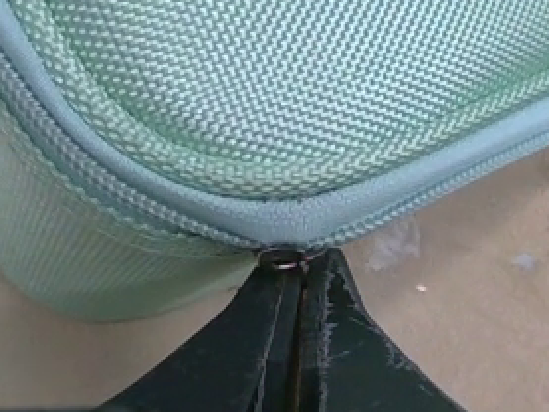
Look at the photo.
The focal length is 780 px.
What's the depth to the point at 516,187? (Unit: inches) Close to 9.9 inches.
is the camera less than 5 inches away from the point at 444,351 no
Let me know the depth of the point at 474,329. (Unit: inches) That's 9.0 inches.
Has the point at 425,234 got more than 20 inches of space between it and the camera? no
